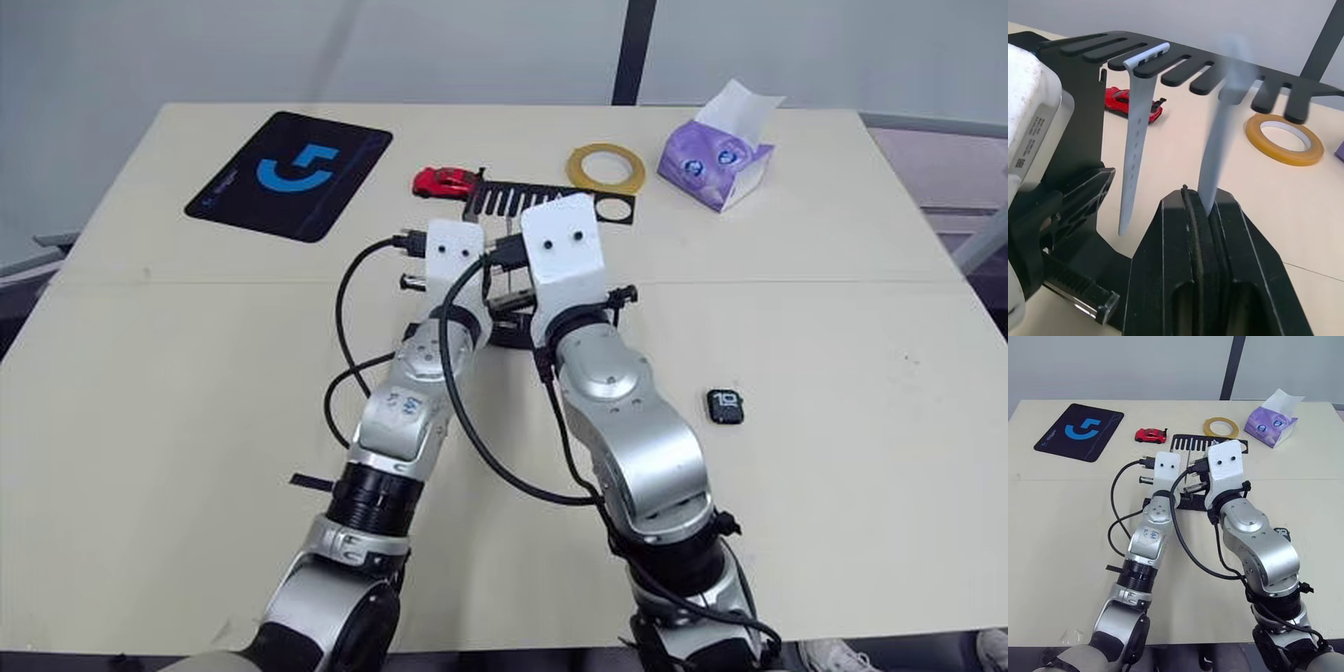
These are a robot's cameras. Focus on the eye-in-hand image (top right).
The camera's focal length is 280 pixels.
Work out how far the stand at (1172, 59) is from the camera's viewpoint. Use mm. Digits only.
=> 87
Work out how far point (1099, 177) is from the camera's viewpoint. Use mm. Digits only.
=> 143
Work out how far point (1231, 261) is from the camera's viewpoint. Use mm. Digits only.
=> 61
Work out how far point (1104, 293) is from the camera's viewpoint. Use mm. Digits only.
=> 120
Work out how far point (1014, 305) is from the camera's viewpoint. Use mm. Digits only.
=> 91
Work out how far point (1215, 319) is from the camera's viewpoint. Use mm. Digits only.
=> 61
